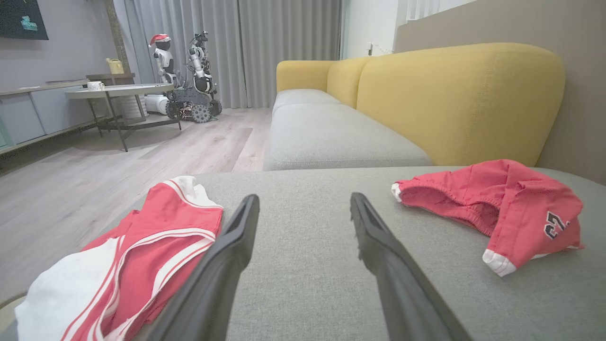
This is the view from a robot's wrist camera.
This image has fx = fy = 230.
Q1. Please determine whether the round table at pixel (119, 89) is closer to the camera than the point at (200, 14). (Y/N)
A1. Y

